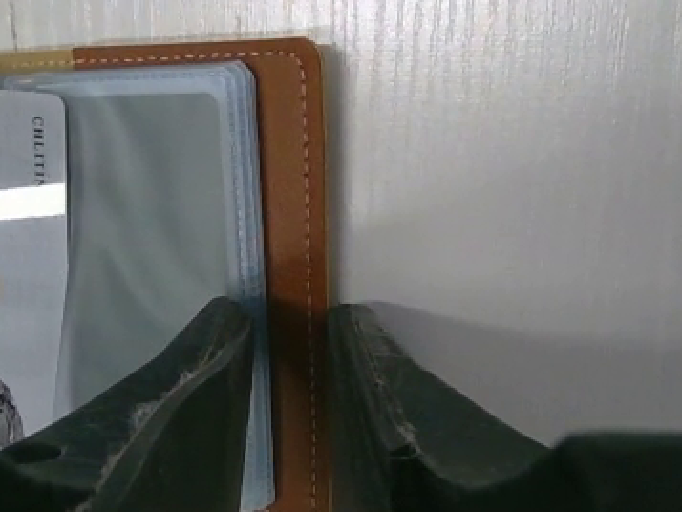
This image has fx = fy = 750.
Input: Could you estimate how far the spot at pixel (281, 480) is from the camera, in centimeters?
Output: 16.1 cm
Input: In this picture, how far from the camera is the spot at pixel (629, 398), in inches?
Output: 5.6 in
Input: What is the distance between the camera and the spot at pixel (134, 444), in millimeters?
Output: 75 mm
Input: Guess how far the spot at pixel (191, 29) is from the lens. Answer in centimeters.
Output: 15.3 cm
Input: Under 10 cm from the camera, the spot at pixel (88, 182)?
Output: nope
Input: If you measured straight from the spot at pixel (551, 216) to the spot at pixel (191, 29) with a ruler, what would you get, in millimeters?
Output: 82 mm
